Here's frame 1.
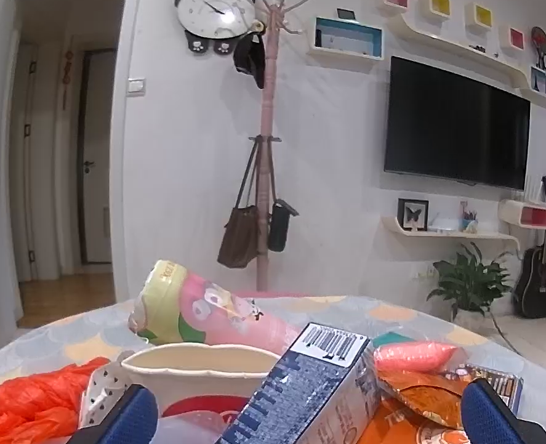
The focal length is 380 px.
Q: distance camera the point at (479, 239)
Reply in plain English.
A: Roughly 2.06 meters from the viewpoint.
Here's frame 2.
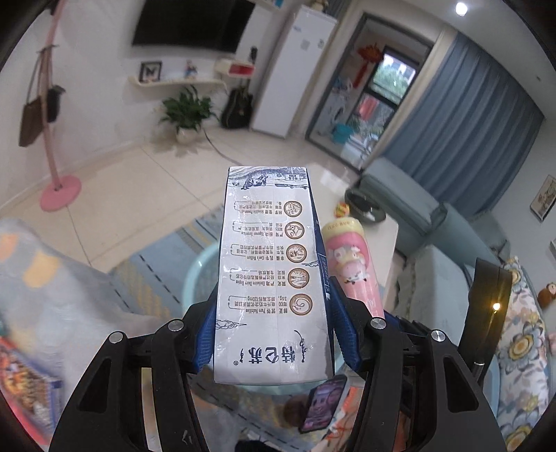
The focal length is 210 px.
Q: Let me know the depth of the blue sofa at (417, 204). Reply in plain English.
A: Close to 1.44 meters.
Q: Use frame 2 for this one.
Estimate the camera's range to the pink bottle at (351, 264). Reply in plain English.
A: It's 0.20 meters away.
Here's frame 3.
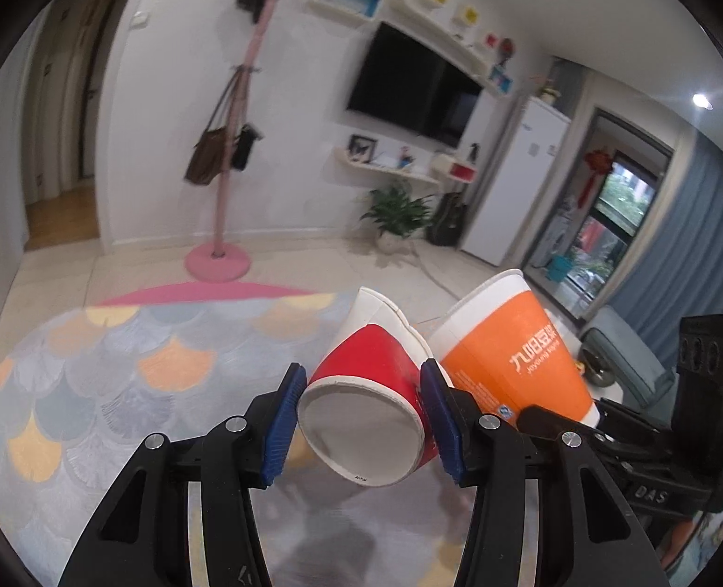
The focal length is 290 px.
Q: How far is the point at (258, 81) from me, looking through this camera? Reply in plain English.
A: Roughly 1.06 meters from the viewpoint.
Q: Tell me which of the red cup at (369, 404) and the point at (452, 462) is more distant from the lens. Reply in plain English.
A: That would be the red cup at (369, 404).
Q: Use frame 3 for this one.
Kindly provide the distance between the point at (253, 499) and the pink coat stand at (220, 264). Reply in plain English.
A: My estimate is 1.42 meters.
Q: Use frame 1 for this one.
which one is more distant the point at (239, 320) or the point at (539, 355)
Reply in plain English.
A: The point at (539, 355) is the more distant one.
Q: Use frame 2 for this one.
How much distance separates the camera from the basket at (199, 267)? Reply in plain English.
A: 0.28 meters or so.
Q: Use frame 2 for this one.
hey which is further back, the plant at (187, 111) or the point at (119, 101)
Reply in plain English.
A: the plant at (187, 111)
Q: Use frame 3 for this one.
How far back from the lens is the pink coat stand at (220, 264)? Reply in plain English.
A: The camera is 1.35 meters from the pink coat stand at (220, 264).
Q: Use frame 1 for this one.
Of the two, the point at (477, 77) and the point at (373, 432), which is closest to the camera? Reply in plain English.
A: The point at (373, 432) sits closer.
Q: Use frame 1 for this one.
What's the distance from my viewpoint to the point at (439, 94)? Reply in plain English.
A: Estimated at 1.82 meters.
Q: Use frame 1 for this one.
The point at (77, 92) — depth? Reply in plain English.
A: 2.86 meters, roughly.
